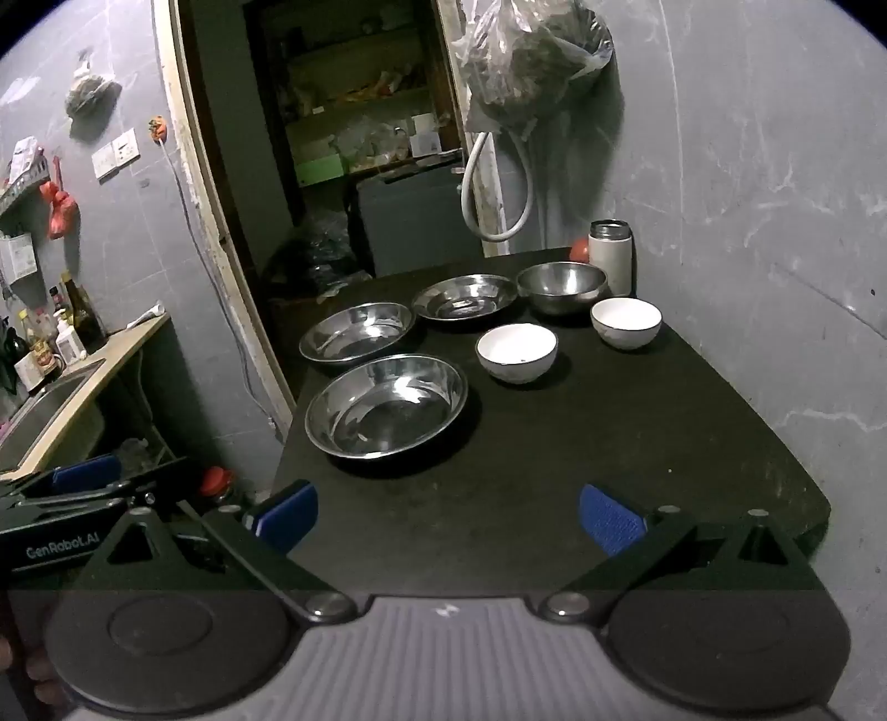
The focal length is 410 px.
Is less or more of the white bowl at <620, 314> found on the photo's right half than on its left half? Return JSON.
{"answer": "more"}
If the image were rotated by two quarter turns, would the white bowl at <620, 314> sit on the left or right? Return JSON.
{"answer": "left"}
